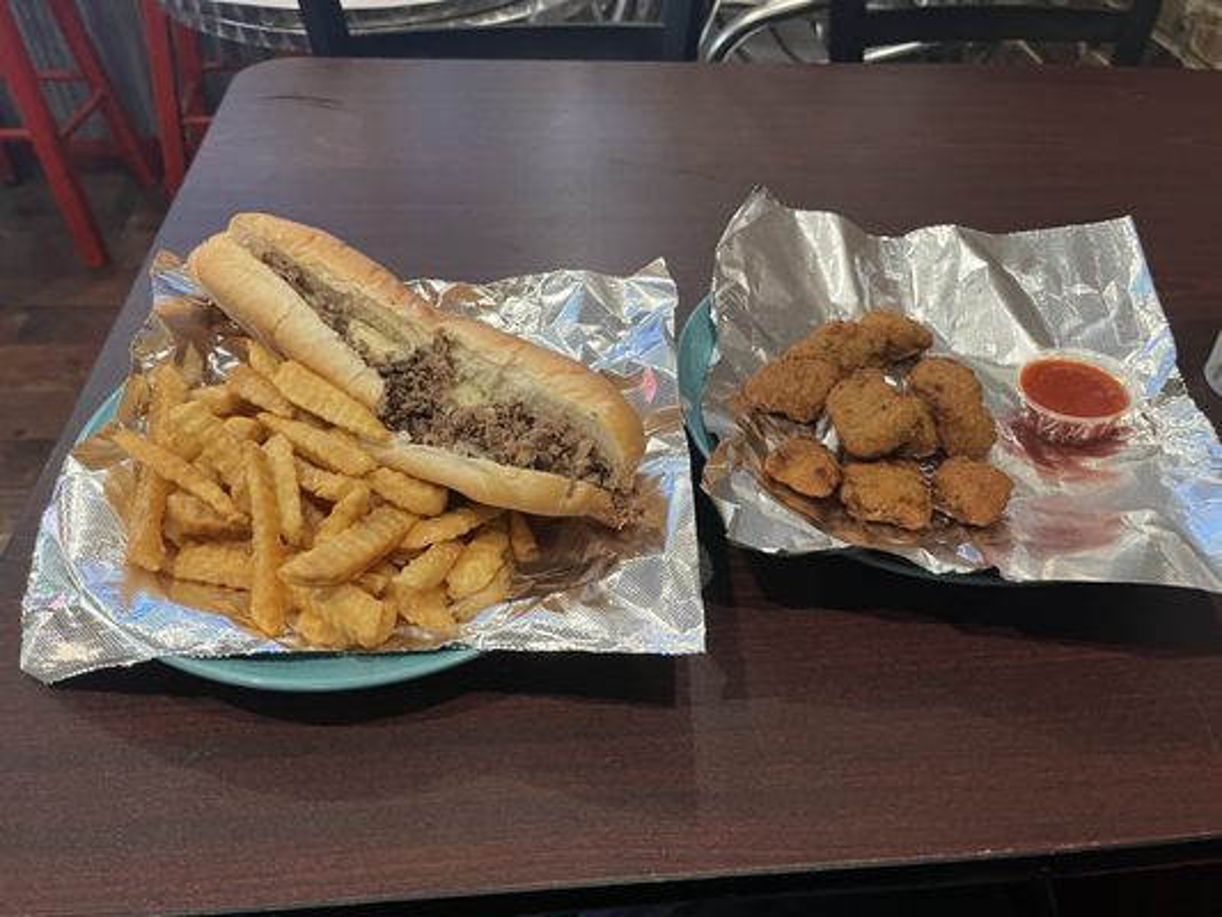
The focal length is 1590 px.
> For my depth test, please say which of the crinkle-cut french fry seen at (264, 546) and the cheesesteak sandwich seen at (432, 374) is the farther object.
cheesesteak sandwich
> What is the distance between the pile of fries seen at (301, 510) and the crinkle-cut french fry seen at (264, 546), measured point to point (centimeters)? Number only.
3.6
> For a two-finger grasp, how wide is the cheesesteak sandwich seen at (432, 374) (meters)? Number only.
0.087
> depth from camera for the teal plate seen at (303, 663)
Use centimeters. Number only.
73.0
